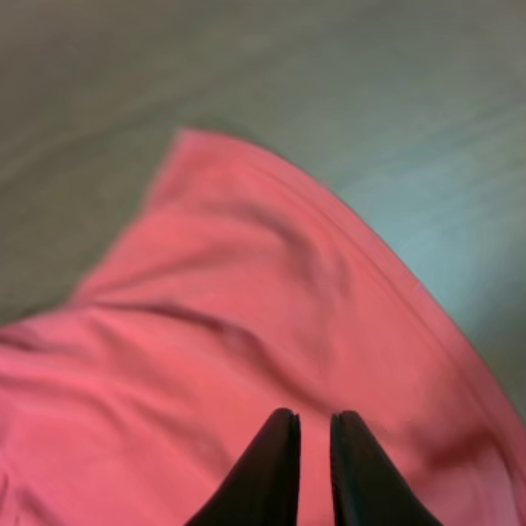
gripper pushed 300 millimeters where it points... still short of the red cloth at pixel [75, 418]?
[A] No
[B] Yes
A
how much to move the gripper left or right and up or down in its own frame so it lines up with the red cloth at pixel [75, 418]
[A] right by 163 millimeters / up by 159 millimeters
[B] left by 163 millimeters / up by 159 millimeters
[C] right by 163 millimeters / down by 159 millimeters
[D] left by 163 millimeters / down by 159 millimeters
D
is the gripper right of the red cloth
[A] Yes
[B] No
A
